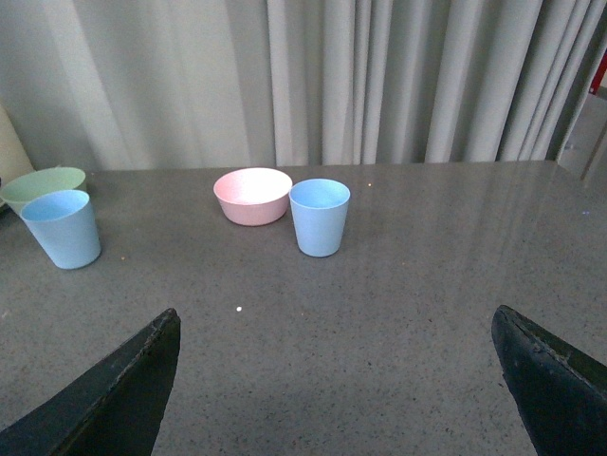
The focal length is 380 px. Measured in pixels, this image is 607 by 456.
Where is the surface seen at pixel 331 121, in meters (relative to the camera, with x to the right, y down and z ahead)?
(0.050, -0.202, 0.685)

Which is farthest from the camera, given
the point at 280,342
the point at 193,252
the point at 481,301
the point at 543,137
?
the point at 543,137

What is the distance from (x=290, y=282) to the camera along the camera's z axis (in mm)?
456

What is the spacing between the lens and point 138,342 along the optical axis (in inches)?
3.25

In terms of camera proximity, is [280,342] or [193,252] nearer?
[280,342]

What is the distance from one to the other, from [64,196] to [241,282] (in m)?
0.259

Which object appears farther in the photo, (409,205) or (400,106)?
(400,106)

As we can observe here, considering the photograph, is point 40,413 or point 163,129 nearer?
point 40,413

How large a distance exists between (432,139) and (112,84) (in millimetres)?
589

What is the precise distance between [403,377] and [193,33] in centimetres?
58.5

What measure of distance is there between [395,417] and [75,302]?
1.207ft

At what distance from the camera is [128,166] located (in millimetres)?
747

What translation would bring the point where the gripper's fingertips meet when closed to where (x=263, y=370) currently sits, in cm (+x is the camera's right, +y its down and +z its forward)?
(-4.6, 10.6, 25.4)

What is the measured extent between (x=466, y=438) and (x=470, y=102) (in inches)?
23.20

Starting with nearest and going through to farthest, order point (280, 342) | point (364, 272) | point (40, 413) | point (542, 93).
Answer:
point (40, 413)
point (280, 342)
point (364, 272)
point (542, 93)

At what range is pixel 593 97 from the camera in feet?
2.125

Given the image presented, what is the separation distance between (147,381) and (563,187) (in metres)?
0.758

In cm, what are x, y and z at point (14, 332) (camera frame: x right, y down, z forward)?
(-30.7, 10.6, 39.7)

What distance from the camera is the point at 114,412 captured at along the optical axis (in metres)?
0.070

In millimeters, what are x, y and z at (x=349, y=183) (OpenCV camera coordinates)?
(81, -87, 675)

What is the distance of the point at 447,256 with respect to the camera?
49.4 centimetres

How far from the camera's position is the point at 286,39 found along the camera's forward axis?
0.589 meters

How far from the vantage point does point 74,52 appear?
616 millimetres

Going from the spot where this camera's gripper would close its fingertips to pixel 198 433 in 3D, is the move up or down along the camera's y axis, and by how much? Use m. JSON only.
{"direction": "down", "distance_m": 0.140}

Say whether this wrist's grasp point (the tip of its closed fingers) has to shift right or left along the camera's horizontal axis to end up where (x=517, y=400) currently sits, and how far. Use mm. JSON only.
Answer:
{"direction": "right", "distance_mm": 43}

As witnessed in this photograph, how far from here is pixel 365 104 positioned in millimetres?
663

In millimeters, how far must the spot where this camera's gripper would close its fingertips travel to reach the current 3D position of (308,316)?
317
